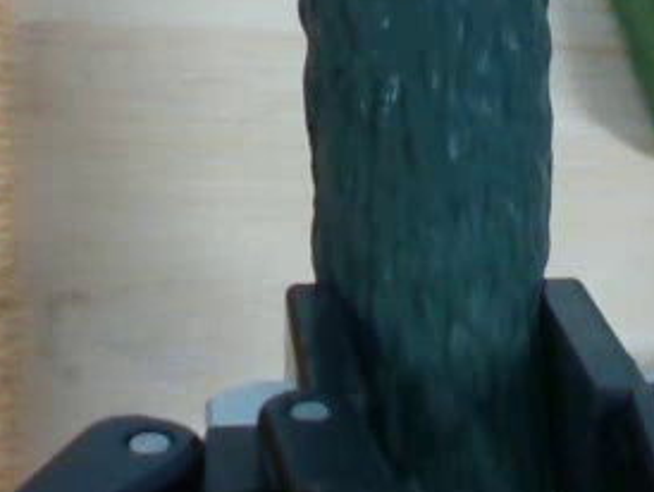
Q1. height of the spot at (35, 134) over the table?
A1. roughly 0.0 cm

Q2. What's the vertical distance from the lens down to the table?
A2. roughly 35.1 cm

